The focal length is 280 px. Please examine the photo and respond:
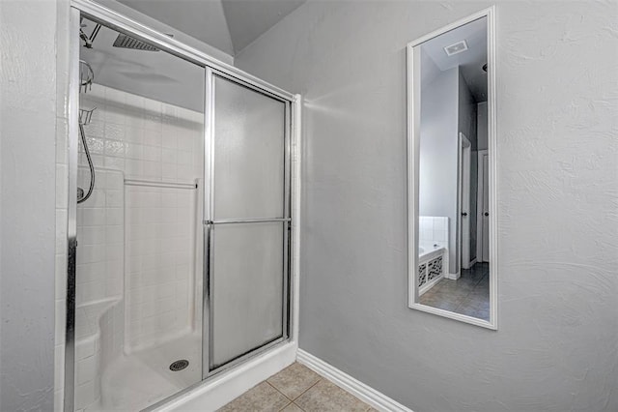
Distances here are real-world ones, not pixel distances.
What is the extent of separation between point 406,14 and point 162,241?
2.09 m

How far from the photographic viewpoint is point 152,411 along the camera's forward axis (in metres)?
1.25

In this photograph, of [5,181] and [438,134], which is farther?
[438,134]

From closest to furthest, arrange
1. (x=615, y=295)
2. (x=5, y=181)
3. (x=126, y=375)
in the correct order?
1. (x=5, y=181)
2. (x=615, y=295)
3. (x=126, y=375)

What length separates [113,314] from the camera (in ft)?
5.95

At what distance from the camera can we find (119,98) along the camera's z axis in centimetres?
188

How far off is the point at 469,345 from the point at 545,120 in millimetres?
914

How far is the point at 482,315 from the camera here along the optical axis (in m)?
1.14

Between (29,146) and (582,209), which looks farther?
(582,209)

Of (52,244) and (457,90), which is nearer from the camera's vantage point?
(52,244)

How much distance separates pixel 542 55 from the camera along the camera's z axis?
1.01 metres

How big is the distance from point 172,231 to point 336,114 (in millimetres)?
1473

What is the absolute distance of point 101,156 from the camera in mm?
1791

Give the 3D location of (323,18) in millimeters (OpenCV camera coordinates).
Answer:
(87, -1167, 1775)

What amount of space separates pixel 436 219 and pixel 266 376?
4.36 feet

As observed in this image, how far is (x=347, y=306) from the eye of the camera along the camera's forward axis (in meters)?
1.63

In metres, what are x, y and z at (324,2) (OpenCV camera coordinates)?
(0.10, -1.26, 1.77)

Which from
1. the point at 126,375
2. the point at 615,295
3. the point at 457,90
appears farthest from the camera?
the point at 126,375

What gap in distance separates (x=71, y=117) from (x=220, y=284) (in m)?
0.97

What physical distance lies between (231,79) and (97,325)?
159cm

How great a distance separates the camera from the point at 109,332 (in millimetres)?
1754

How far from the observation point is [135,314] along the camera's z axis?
1.96 m

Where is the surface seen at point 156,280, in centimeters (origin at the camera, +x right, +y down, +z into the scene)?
(-111, 55, 207)
